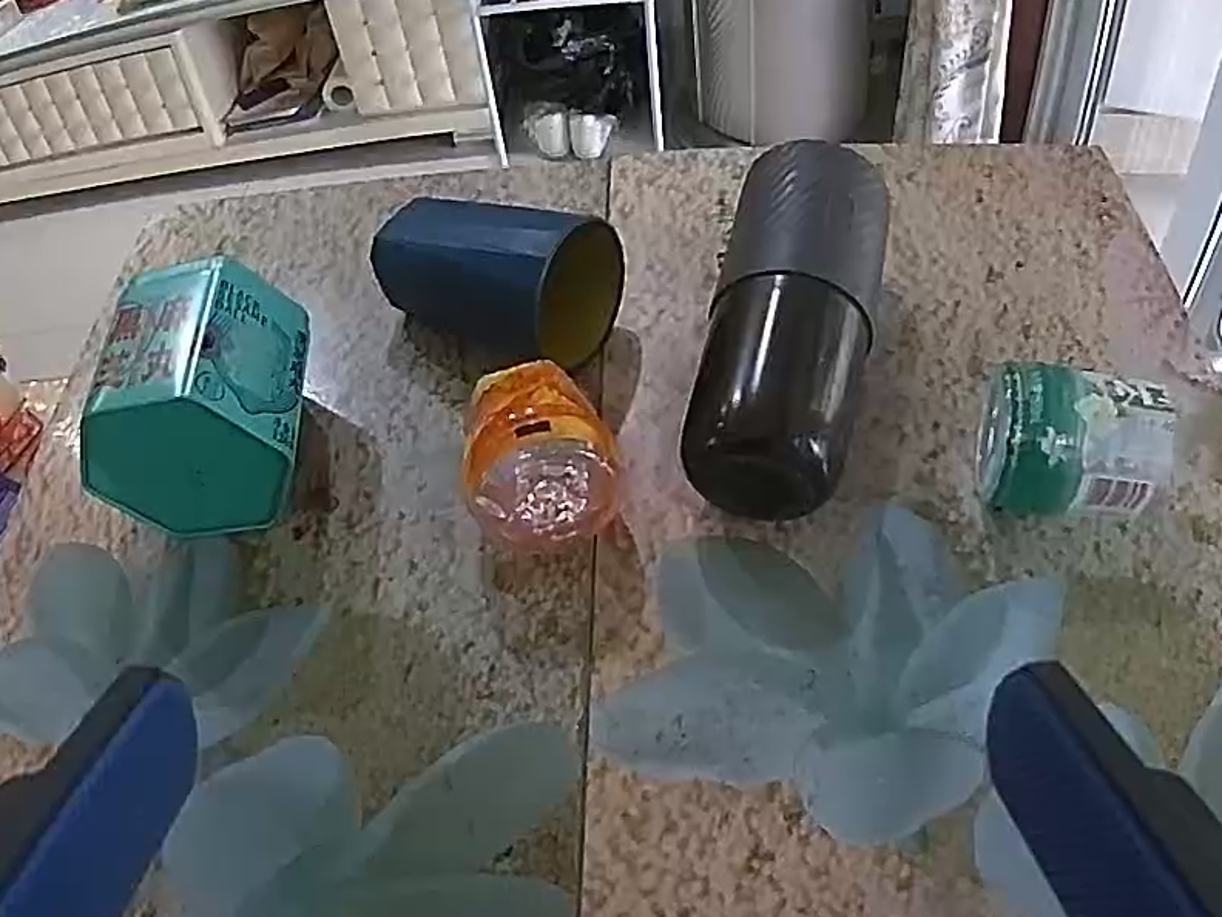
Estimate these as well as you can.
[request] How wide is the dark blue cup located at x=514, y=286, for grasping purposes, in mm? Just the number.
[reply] 73
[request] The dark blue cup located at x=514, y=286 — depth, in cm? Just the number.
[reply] 42.5
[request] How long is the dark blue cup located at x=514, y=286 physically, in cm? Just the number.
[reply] 12.7
